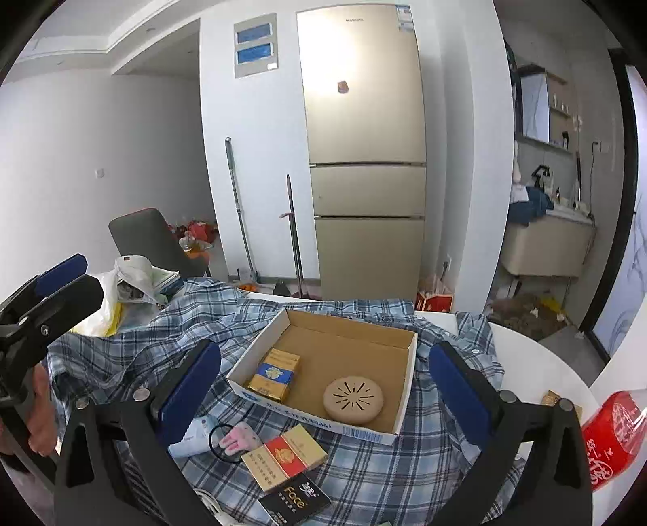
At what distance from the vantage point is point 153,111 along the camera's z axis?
6.730ft

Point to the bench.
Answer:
[542, 363]

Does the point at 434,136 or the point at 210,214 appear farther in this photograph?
the point at 210,214

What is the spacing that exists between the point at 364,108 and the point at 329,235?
62.6cm

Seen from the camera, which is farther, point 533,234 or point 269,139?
point 269,139

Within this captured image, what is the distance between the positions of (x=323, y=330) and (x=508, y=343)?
1.198 feet

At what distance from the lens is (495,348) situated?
1.190ft

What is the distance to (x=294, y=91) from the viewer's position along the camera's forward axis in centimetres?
129.7

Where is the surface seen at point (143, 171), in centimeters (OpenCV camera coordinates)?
(-208.4, -114.8, 216.6)

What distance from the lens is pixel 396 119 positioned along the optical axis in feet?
2.899

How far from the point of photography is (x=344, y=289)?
1.342 m

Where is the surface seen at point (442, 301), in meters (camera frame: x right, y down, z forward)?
(0.697, 0.181, 1.327)

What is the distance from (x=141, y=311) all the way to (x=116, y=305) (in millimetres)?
67

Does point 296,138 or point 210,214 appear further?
point 210,214

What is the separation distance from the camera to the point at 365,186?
1.059 meters

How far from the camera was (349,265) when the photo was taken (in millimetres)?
1266

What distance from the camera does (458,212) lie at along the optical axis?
1.241m

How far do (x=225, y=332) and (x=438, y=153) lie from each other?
1575 millimetres
